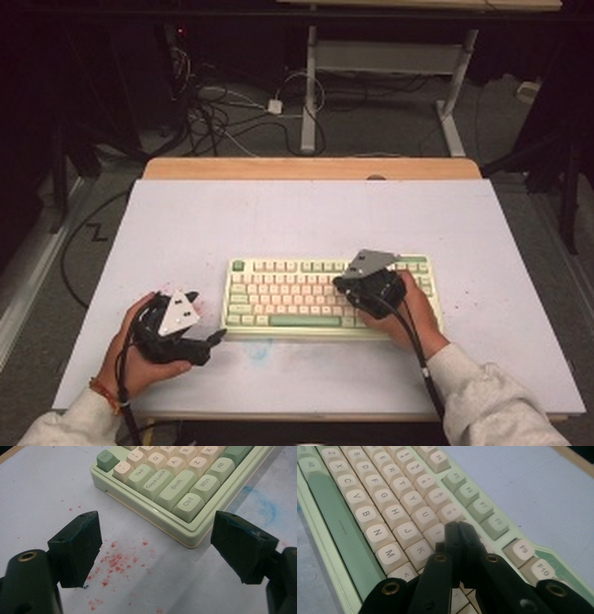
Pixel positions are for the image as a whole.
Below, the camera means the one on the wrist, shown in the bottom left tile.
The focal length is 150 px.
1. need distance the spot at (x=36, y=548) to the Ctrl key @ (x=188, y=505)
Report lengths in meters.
~0.170 m
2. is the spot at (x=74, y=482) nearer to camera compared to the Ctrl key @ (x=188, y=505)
no
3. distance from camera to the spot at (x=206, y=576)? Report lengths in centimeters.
Somewhere near 11.9 cm.
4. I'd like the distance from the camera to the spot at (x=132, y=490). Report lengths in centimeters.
Depth: 14.3 cm.
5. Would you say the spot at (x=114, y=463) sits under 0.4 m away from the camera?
yes
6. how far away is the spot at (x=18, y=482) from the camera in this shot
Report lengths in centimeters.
The spot at (x=18, y=482) sits about 24.4 cm away.
